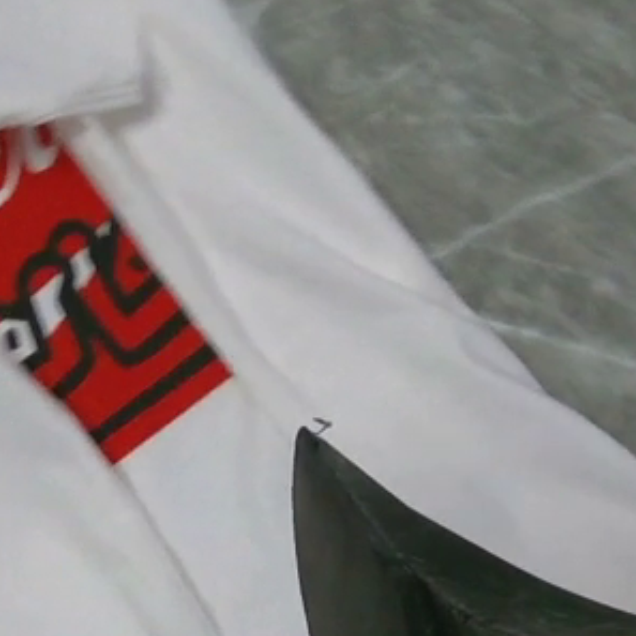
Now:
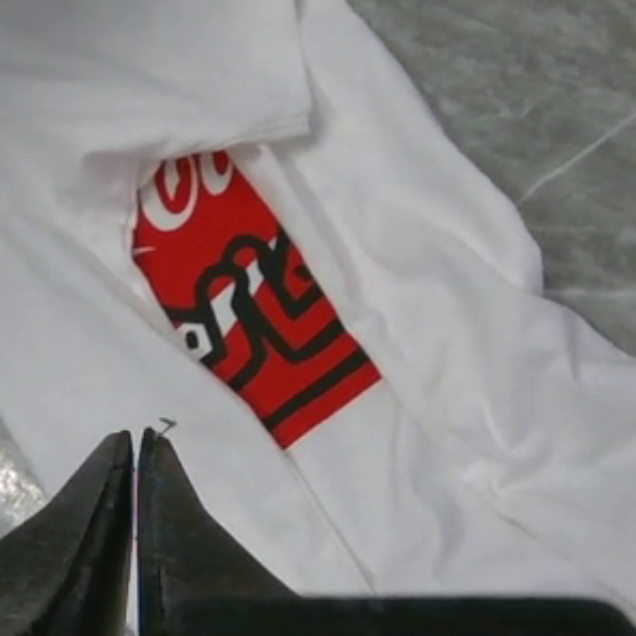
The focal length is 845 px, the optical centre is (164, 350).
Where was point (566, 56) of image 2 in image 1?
[591, 69]
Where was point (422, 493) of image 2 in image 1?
hidden
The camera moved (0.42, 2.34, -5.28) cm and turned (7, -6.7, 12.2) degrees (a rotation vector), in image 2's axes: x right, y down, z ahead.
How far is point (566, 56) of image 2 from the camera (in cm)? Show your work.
Same point in image 1: (591, 69)
Lens distortion: small
Without the rotation = (591, 69) rotated by (-7, 6.7, -12.2) degrees = (640, 70)
Parallax in x = 640 - 566 = 74 px
Pixels from centre = 640 - 164 = 476 px
Depth = (focal length * move right - pixels from centre * move ahead) / parallax = (845 * 0.42 - 476 * (-5.28)) / 74 = (354.9 - (-2513.28)) / 74 = 2868.18 / 74 = 38.8 cm
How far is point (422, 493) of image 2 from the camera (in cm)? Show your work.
Same point in image 1: hidden, so can't triangulate
Depth by eye ≈ 37.6 cm
